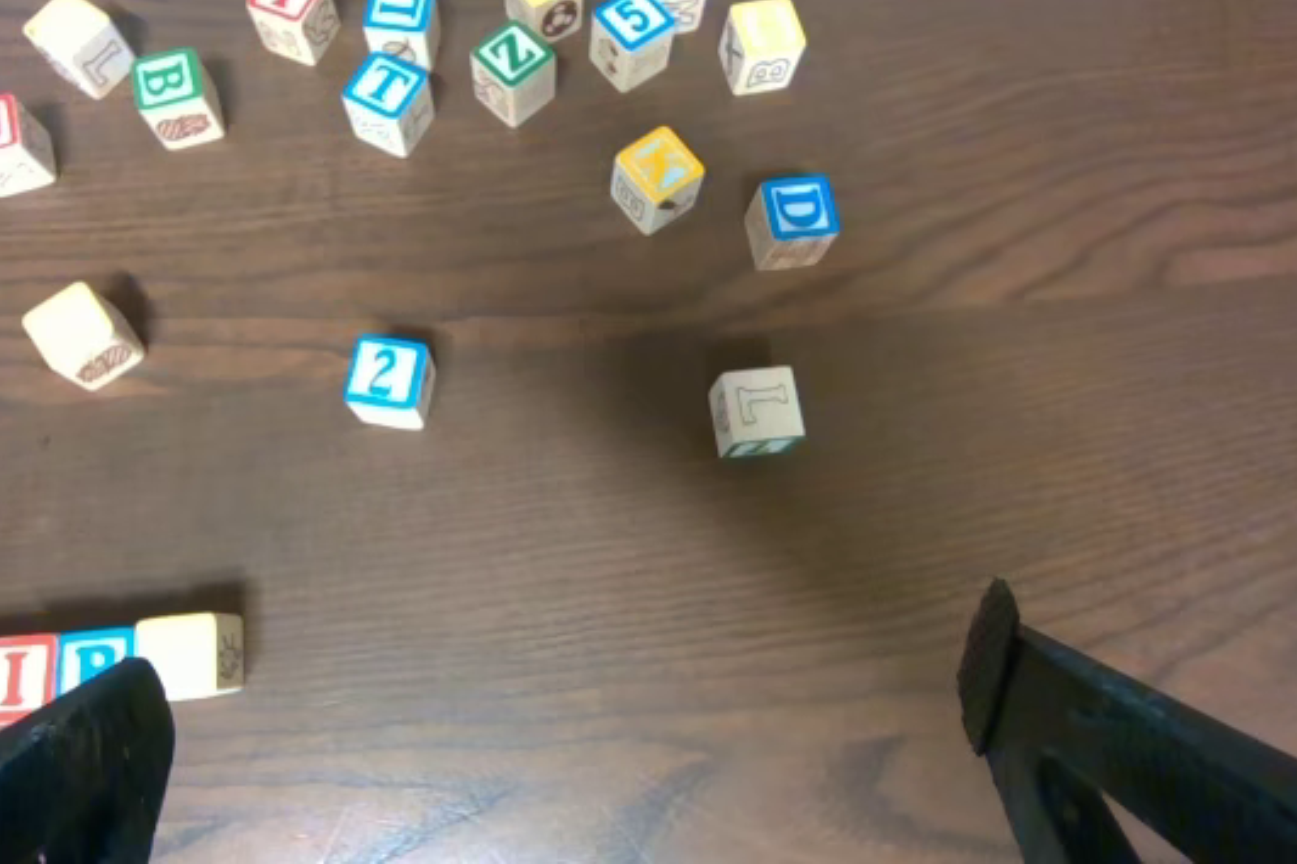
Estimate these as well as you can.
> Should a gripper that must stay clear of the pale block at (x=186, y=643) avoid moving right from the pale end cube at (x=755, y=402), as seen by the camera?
No
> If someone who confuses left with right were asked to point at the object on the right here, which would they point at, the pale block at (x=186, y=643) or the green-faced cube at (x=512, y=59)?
The pale block
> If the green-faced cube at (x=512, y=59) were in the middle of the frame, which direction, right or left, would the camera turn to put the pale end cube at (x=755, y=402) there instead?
Right
